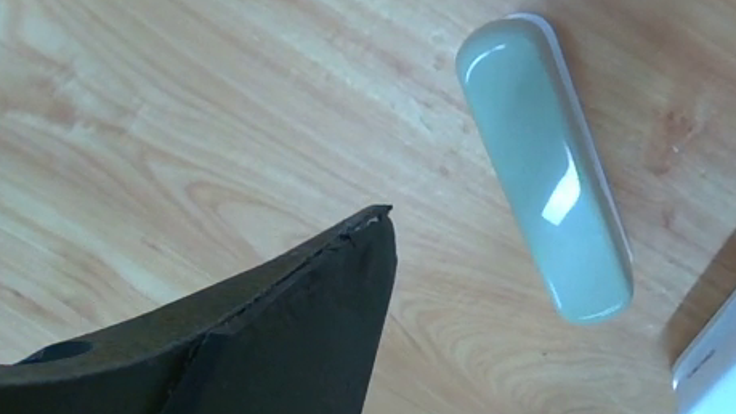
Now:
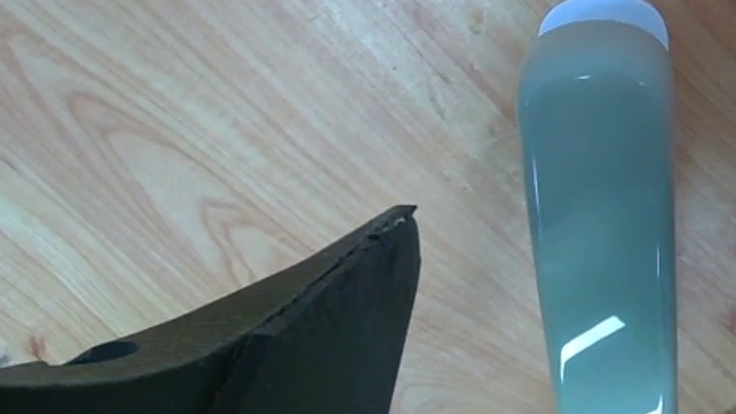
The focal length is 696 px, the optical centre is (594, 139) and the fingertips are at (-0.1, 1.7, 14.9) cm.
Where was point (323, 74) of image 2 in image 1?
[347, 123]
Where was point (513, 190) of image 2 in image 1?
[487, 165]
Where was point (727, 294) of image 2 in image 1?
[655, 201]
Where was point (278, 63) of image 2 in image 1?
[317, 124]
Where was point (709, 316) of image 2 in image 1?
[647, 221]
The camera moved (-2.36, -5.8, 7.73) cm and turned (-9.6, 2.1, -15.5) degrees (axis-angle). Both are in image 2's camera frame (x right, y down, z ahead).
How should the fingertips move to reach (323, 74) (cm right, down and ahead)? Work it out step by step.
Match in image 1: (347, 123)
Lens distortion: small
With the camera's turn undone = (347, 123) rotated by (9.6, -2.1, 15.5) degrees = (341, -67)
Parallax in y = -67 - 74 = -141 px
Pixels from centre = -67 - 139 = -206 px
Depth = (focal length * move down - pixels from centre * move ahead) / parallax = (696 * (-5.8) - (-206) * 7.73) / (-141) = (-4036.8 - (-1592.38)) / (-141) = -2444.42 / (-141) = 17.3 cm
Right of the camera = (x - centre x) * depth / focal length = (323 - 594) * 17.3 / 696 = -6.7 cm
Down from the camera = (y - centre y) * depth / focal length = (74 - 139) * 17.3 / 696 = -1.6 cm
From the fingertips = (right, down, depth) - fingertips = (-6.7, -1.6, 17.3) - (-0.1, 1.7, 14.9) = (-6.6, -3.3, 2.4) cm
Would the fingertips close on that exact spot? no
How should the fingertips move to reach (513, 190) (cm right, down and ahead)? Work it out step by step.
Match in image 1: (487, 165)
Lens distortion: small
With the camera's turn undone = (487, 165) rotated by (9.6, -2.1, 15.5) degrees = (472, 15)
Parallax in y = 15 - 190 = -175 px
Pixels from centre = 15 - 139 = -124 px
Depth = (focal length * move down - pixels from centre * move ahead) / parallax = (696 * (-5.8) - (-124) * 7.73) / (-175) = (-4036.8 - (-958.52)) / (-175) = -3078.28 / (-175) = 17.6 cm
Right of the camera = (x - centre x) * depth / focal length = (513 - 594) * 17.6 / 696 = -2.0 cm
Down from the camera = (y - centre y) * depth / focal length = (190 - 139) * 17.6 / 696 = 1.3 cm
From the fingertips = (right, down, depth) - fingertips = (-2.0, 1.3, 17.6) - (-0.1, 1.7, 14.9) = (-1.9, -0.4, 2.7) cm
Would the fingertips close on that exact spot? no
